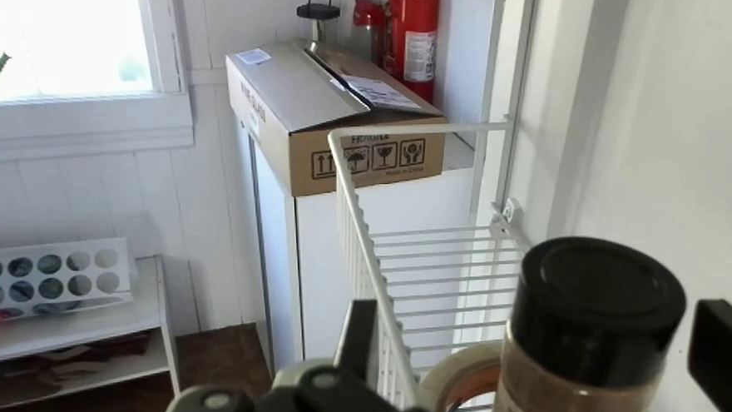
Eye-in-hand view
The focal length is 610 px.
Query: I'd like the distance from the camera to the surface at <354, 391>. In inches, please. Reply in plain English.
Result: The depth is 4.4 inches.
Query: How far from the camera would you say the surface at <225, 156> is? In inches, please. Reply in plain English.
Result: Close to 61.0 inches.
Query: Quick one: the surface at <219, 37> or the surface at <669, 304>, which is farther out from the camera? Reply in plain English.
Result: It would be the surface at <219, 37>.
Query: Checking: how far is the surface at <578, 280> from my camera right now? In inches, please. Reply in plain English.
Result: Roughly 6.6 inches.
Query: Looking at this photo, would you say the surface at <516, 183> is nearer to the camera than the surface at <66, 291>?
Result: yes
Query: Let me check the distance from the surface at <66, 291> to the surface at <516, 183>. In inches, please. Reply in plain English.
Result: It comes to 50.9 inches.
